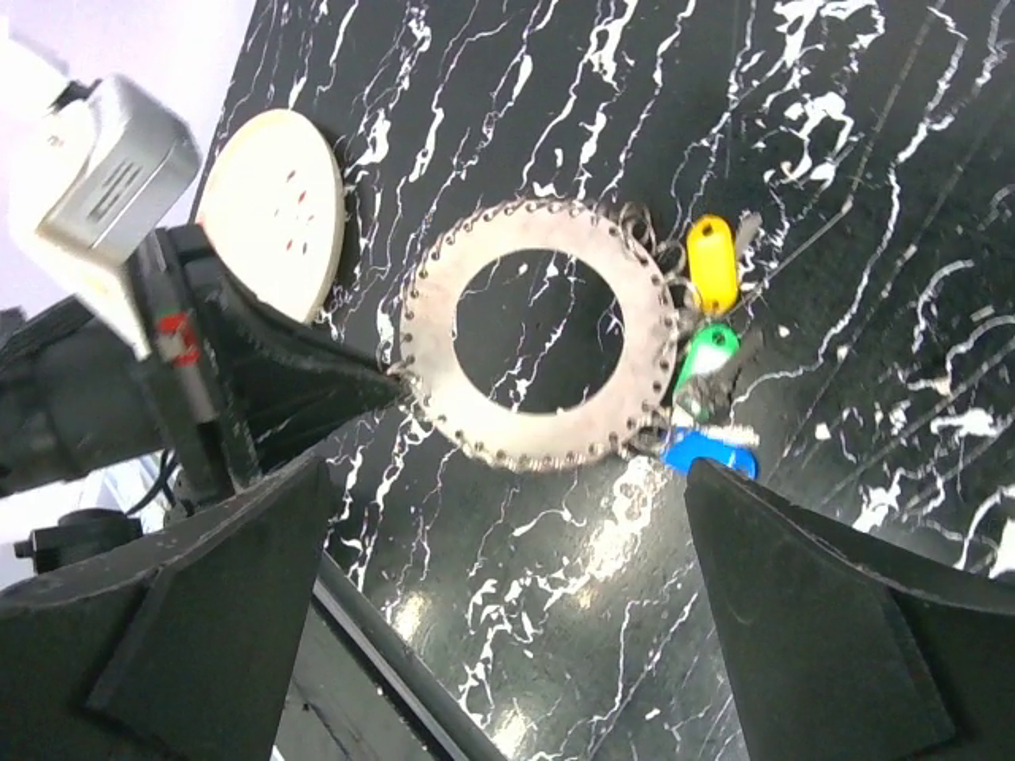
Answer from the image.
Determine whether the yellow key is narrower than 44 millimetres. True or false?
=> True.
What's the depth of the yellow key in this frame? A rough figure will do. Say it as you would aloud.
=> Two hundred ninety-three millimetres.
What would the yellow key measure tip to tip? A rough figure will do. Say it as you would aloud.
=> Forty-eight millimetres.
